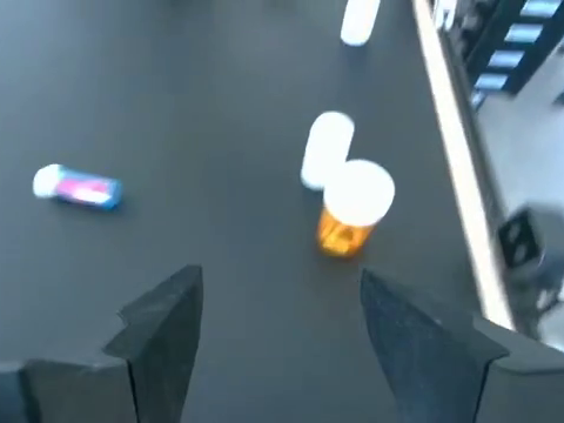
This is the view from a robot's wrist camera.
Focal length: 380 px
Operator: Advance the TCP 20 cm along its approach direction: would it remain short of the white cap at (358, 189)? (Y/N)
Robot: N.
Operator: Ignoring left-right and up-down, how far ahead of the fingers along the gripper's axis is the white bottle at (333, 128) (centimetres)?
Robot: 20.4
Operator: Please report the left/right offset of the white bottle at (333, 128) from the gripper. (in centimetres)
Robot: right 5.4
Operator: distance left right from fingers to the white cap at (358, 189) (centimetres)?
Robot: right 6.4
